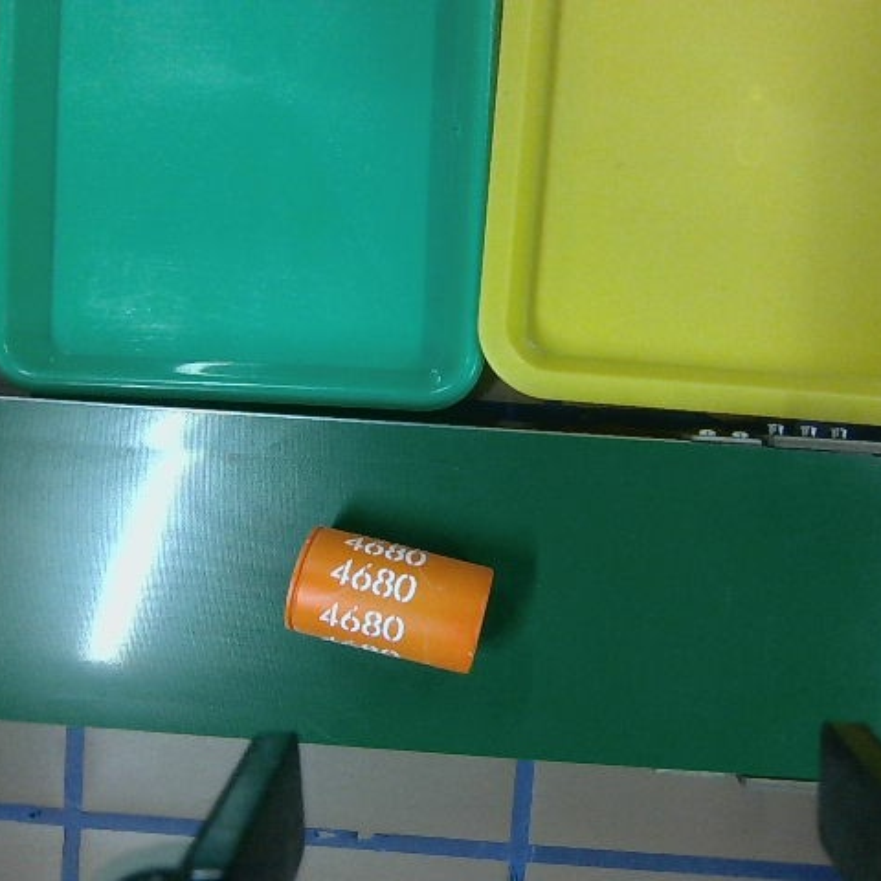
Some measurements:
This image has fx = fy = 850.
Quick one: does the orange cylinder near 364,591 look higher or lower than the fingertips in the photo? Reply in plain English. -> The orange cylinder near 364,591 is higher in the photo.
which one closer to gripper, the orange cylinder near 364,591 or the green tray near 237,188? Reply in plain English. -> It would be the orange cylinder.
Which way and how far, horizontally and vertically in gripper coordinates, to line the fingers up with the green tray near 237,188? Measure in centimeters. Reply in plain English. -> Aligning the claw with the green tray near 237,188 in gripper coordinates takes 14.6 centimetres left and 15.7 centimetres up.
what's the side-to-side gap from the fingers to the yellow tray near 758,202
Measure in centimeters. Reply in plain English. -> 12.5 centimetres right or so.
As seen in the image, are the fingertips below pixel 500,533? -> Yes.
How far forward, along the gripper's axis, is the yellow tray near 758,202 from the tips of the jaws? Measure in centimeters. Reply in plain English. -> Estimated 30.1 centimetres.
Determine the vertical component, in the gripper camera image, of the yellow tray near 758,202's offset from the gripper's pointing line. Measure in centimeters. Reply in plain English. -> Offset is 14.9 centimetres up.
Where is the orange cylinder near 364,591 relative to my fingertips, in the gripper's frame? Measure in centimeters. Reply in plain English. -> Go 6.7 centimetres left, 2.9 centimetres down and 20.1 centimetres forward.
